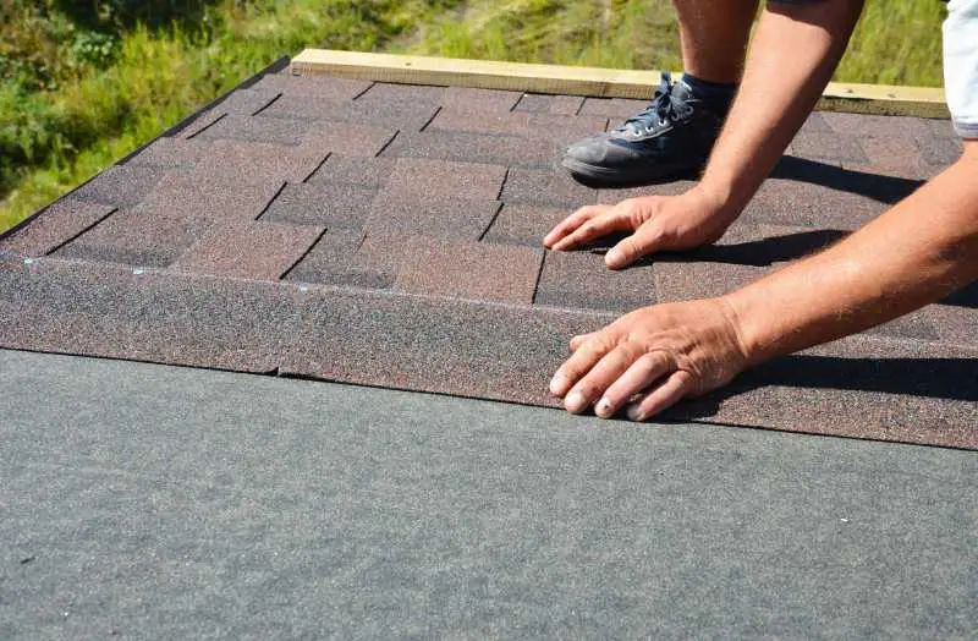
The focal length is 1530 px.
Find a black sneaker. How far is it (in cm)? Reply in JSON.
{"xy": [650, 142], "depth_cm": 214.3}
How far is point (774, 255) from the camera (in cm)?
191.9
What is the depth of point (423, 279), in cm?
180.4
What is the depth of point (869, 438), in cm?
158.2
